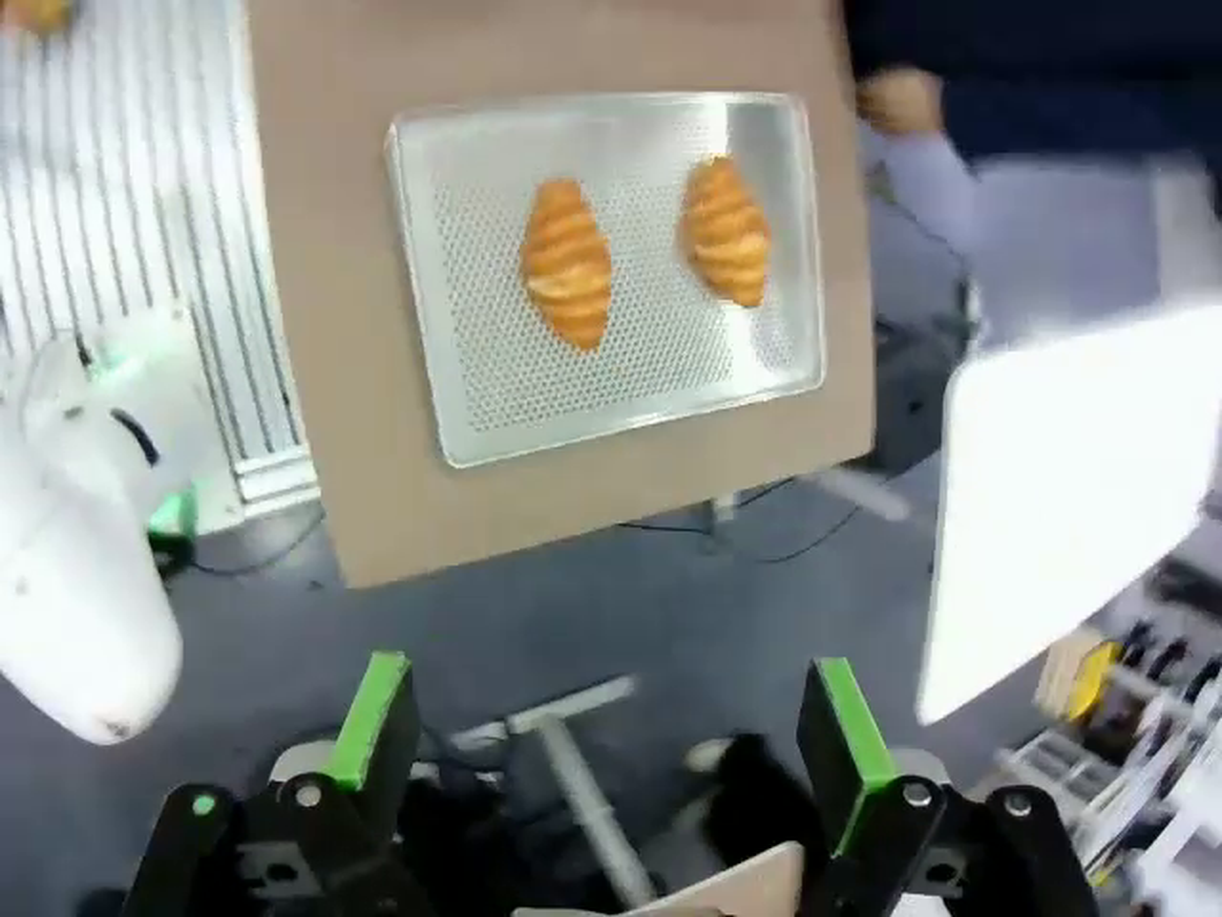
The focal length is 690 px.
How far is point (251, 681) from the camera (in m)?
1.490
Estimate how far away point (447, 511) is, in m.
0.613
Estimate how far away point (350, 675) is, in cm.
158.7
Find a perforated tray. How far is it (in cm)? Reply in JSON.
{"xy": [684, 352], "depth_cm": 65.8}
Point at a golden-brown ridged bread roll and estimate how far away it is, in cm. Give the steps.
Position in the image: (566, 258)
Edges: (566, 180), (566, 341)
Span in pixels = 341 - 180 = 161 px
Physical span ≈ 13.9 cm
Distance = focal length × physical span / span in pixels = 690 × 13.9 / 161 = 59.6 cm
